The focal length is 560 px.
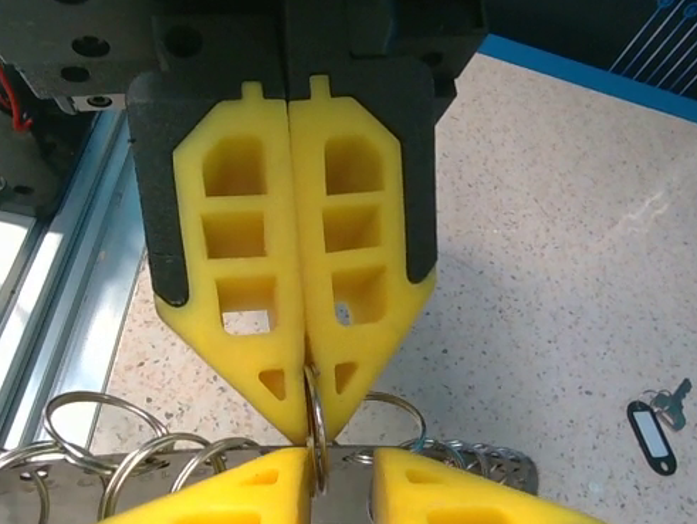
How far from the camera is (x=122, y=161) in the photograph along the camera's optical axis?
367mm

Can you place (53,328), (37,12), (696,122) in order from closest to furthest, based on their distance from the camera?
1. (37,12)
2. (53,328)
3. (696,122)

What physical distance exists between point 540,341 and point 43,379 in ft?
1.00

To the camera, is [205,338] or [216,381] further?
[216,381]

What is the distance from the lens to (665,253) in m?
0.50

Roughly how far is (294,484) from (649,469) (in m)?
0.35

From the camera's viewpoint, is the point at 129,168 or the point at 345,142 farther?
the point at 129,168

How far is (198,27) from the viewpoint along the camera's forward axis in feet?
0.31

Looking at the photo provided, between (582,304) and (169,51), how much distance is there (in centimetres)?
39.3

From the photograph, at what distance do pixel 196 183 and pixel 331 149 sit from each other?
0.02 m

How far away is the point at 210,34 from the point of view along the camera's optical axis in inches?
3.69

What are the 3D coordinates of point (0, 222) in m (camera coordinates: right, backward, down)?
(-0.195, -0.305, -0.022)

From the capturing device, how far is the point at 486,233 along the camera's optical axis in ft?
1.43

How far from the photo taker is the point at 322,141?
0.10 m

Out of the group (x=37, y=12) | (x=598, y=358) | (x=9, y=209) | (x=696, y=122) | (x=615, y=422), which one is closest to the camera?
(x=37, y=12)

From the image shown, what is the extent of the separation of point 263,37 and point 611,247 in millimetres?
450

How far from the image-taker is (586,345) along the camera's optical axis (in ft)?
1.30

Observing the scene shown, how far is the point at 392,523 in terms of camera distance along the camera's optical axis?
68mm

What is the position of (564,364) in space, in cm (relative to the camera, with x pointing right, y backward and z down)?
(14.7, -38.1, 7.0)

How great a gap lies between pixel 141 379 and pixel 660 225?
0.47 meters

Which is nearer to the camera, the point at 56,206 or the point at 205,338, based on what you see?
the point at 205,338

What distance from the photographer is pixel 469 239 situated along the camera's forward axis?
0.42 meters

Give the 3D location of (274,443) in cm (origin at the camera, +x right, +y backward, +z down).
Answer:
(-3.8, -28.3, 9.3)
